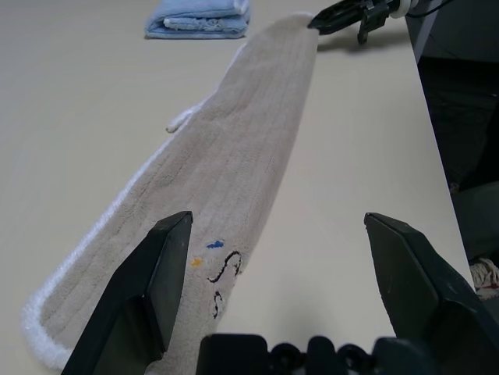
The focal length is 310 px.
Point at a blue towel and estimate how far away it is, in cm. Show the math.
Pixel: (175, 19)
Edge pixels: (148, 19), (249, 19)
Span in the image = 249 - 148 = 101 px
True span: about 16.3 cm
Distance = focal length * true span / span in the image = 310 * 16.3 / 101 = 50.0 cm
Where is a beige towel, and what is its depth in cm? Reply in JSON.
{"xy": [219, 171], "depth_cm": 29.0}
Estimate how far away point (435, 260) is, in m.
0.08
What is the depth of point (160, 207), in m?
0.26
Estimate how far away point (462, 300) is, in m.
0.07
